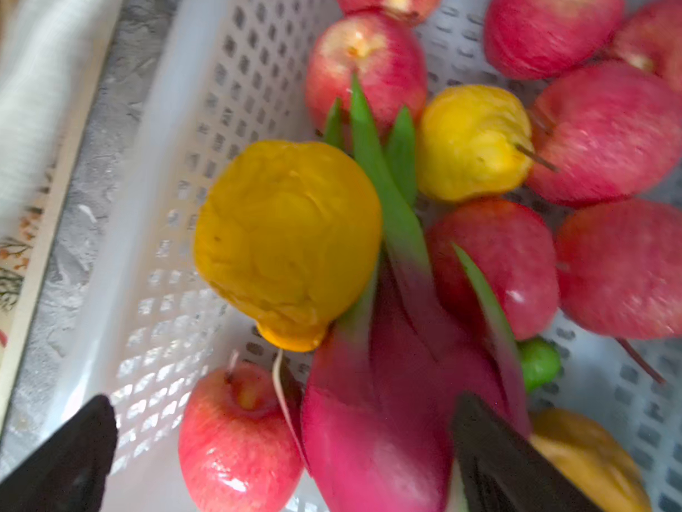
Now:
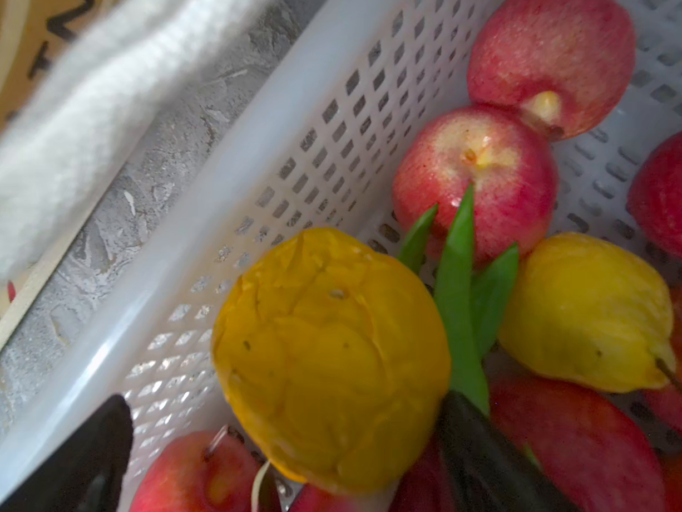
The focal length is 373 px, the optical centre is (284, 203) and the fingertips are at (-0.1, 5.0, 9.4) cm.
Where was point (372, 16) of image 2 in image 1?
out of view
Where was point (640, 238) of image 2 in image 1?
[501, 80]
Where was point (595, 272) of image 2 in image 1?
[466, 106]
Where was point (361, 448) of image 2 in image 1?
[320, 269]
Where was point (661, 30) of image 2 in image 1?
out of view
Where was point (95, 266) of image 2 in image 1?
[75, 281]
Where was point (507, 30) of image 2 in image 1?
out of view
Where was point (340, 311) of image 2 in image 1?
[279, 186]
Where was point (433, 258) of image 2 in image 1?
[348, 139]
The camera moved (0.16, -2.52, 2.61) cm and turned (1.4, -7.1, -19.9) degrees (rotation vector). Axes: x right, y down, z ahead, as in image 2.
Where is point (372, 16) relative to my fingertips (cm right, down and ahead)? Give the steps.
Same point in image 1: out of view, so can't triangulate
Estimated depth: about 10.1 cm
Right of the camera: about 2.4 cm
Down from the camera: about -4.7 cm
Offset = (right, down, depth) - fingertips = (2.4, -4.7, 10.1) - (-0.1, 5.0, 9.4) = (2.5, -9.7, 0.7) cm
Is that point where the fingertips would close? no
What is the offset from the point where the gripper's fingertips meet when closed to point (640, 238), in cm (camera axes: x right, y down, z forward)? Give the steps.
Same point in image 1: (501, 80)
Lens distortion: small, but non-square pixels can throw off triangulation
Estimated depth: about 16.5 cm
Right of the camera = (x - centre x) * depth / focal length = (640 - 284) * 16.5 / 373 = 15.7 cm
Down from the camera = (y - centre y) * depth / focal length = (238 - 203) * 16.5 / 373 = 1.5 cm
Offset = (right, down, depth) - fingertips = (15.7, 1.5, 16.5) - (-0.1, 5.0, 9.4) = (15.8, -3.5, 7.1) cm
Is that point where the fingertips would close? no
